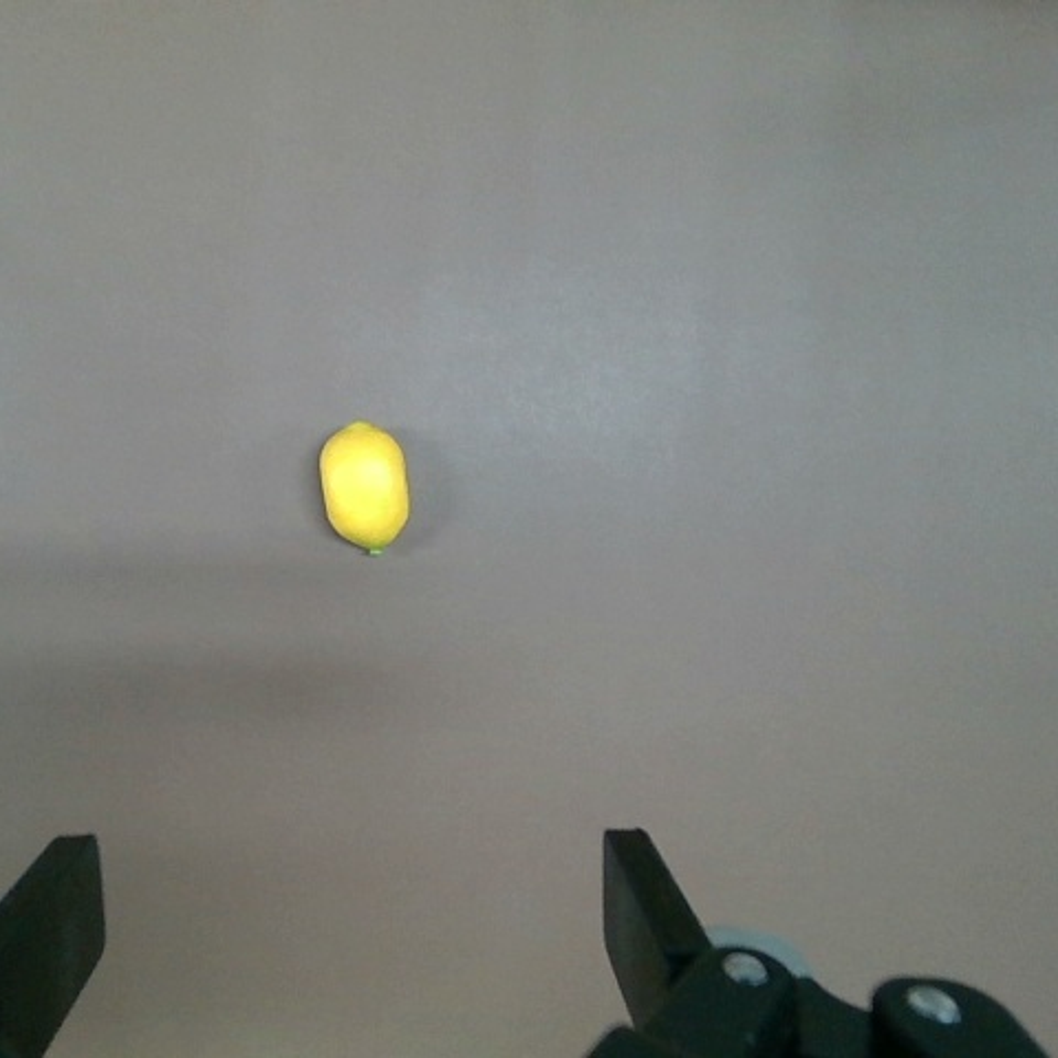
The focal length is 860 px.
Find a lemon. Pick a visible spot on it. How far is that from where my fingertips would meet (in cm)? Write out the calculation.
Where the fingertips would meet: pixel (354, 843), depth ≈ 16.4 cm
Lemon: pixel (364, 488), depth ≈ 56.1 cm
Ahead = object depth − fingertip depth = 56.1 − 16.4 = 39.7 cm
Right of the fingertips ≈ -2.0 cm
Down from the fingertips ≈ -8.9 cm
Total distance = √(ahead² + right² + down²) = √(39.7² + (-2.0)² + (-8.9)²) = 40.7 cm
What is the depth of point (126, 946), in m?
0.653
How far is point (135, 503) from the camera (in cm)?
61.9
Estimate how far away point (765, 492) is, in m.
0.614
